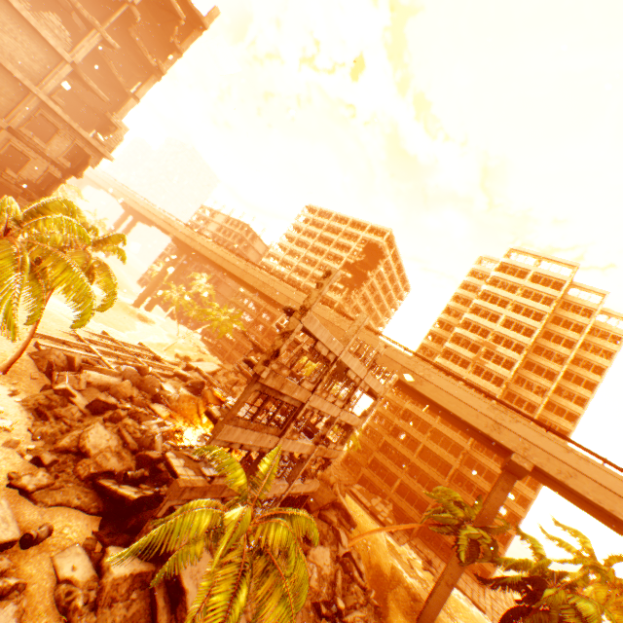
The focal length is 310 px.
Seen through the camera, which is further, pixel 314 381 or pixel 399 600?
pixel 399 600

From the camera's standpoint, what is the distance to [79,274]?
1388 cm

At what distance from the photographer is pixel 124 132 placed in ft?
83.0

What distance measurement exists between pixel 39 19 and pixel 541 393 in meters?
71.6

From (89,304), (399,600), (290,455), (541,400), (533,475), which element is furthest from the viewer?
(541,400)

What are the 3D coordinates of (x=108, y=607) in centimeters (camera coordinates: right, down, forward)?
(-717, 1047, 1101)

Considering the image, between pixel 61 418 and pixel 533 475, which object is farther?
pixel 533 475

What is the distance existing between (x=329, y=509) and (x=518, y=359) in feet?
116

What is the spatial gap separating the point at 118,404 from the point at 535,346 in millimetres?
59385

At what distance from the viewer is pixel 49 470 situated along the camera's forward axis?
14453 millimetres

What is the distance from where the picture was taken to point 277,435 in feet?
56.7

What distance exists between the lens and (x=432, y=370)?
3350 centimetres

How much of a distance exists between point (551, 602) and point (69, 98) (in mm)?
53775

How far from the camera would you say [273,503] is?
814 inches

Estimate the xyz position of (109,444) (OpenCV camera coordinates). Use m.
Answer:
(-11.03, 7.26, 17.02)

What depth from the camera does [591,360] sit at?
50562 mm

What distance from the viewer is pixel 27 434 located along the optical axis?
15.4 meters

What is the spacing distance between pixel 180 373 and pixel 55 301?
82.7 ft

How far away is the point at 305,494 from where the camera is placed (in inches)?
945

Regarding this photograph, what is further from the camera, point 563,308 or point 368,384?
point 563,308

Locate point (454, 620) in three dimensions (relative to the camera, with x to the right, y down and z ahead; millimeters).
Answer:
(14235, 30851, 31094)

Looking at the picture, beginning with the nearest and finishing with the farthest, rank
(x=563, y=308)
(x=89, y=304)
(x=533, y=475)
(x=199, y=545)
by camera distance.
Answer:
(x=199, y=545) < (x=89, y=304) < (x=533, y=475) < (x=563, y=308)

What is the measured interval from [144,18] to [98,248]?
75.9ft
